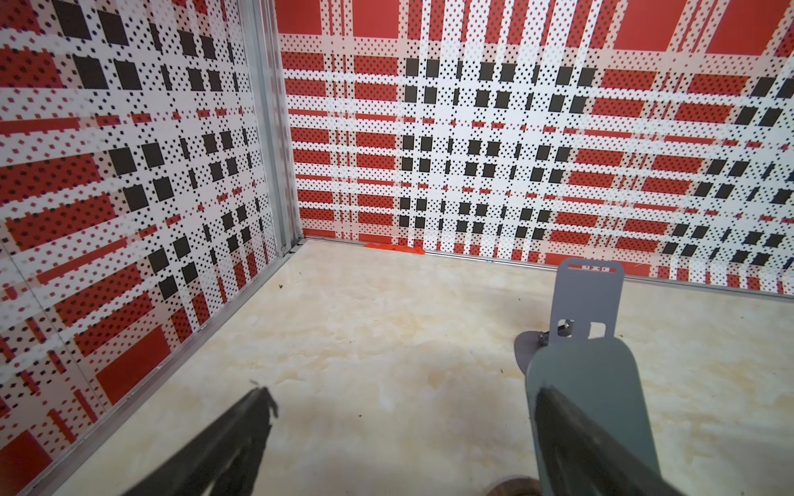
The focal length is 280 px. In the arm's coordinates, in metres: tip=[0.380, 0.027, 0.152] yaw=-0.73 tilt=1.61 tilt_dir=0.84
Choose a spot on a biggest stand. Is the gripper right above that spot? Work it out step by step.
Biggest stand: pixel (587, 294)
Where the gripper would land: below the picture
Gap right in the picture ≈ 0.172 m
Gap up in the picture ≈ 0.145 m
Picture right, in the arm's axes = (cos(yaw), sin(yaw)) = (cos(-0.73), sin(-0.73)) = (0.745, -0.667)
Picture up, in the arm's axes = (-sin(yaw), cos(yaw)) = (0.667, 0.745)
Move = gap right · picture right + gap up · picture up = 0.172 · (0.745, -0.667) + 0.145 · (0.667, 0.745) = (0.225, -0.007) m
Goal = tip + move = (0.380, 0.027) + (0.225, -0.007) = (0.605, 0.020) m
Distance to move = √(0.225² + (-0.007)²) = 0.225 m
Lined up (within 0.02 m)? 0.225 ≥ 0.02, so no
